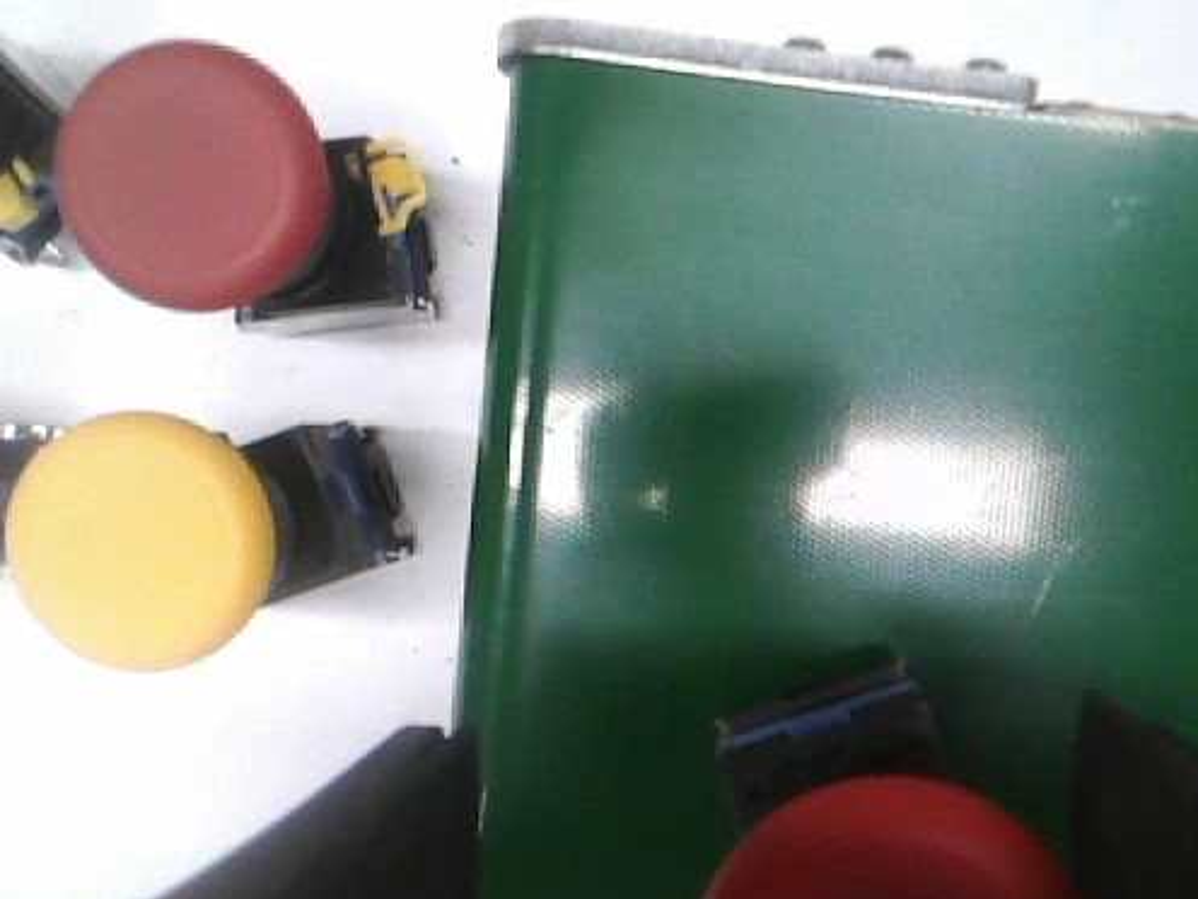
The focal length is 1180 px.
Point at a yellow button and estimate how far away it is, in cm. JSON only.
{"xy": [136, 518], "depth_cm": 17.4}
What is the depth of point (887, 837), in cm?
11.2
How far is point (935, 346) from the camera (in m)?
0.18
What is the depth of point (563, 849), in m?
0.18
